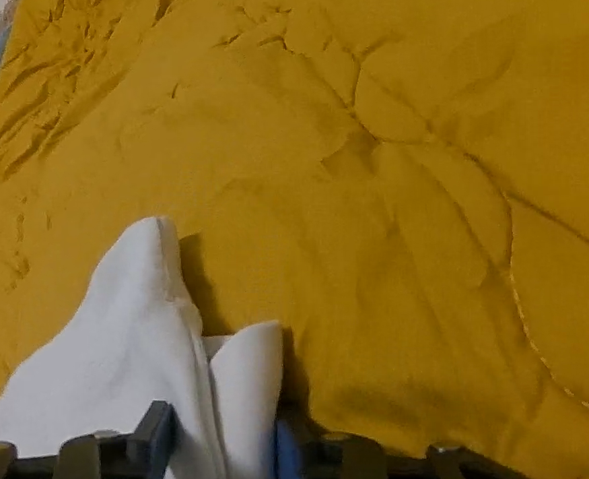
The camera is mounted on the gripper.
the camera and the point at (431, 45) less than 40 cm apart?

yes

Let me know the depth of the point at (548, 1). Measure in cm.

The depth is 15.5 cm.

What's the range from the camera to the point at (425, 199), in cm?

Around 14.6 cm.

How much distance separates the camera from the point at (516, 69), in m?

Roughly 0.149 m from the viewpoint.

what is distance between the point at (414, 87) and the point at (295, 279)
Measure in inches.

It comes to 3.3 in.

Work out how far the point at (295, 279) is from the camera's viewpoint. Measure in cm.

The point at (295, 279) sits about 16.1 cm away.

